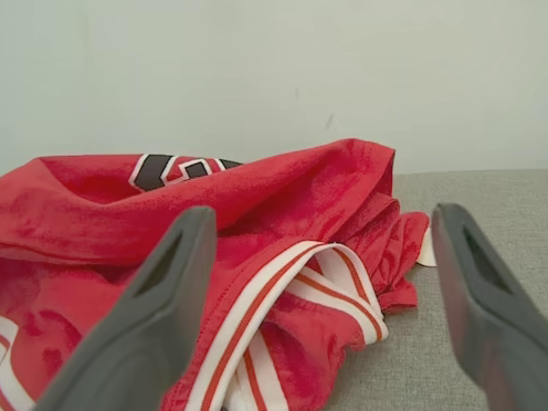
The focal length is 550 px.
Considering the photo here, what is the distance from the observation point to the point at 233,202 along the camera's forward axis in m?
0.281

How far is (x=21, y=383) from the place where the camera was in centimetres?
23.7

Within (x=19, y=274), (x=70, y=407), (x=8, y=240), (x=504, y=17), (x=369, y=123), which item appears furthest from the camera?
(x=369, y=123)

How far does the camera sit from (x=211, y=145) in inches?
25.96

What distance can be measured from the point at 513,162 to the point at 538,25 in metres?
0.146

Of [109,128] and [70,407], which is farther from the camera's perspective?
[109,128]

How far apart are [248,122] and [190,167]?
325 mm

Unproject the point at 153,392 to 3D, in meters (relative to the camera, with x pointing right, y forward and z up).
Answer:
(-0.018, 0.083, -0.028)

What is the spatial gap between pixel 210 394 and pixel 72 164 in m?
0.153

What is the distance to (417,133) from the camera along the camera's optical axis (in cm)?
58.6

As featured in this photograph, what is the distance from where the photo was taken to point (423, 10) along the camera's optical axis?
532 millimetres

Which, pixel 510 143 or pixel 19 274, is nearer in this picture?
pixel 19 274

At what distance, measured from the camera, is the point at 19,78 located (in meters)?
0.691

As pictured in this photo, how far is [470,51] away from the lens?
53.6 cm

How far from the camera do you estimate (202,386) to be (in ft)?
0.760

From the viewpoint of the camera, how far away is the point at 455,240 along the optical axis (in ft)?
0.309

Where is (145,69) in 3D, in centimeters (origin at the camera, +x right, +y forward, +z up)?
(-14.5, 64.1, 15.6)

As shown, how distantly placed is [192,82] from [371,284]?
0.433m

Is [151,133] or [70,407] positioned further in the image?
[151,133]

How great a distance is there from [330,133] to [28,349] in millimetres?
430

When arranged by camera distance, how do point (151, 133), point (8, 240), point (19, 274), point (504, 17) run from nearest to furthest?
point (8, 240) → point (19, 274) → point (504, 17) → point (151, 133)

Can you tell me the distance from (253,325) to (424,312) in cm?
9.8

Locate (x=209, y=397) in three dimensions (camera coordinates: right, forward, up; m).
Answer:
(-0.026, 0.231, -0.080)
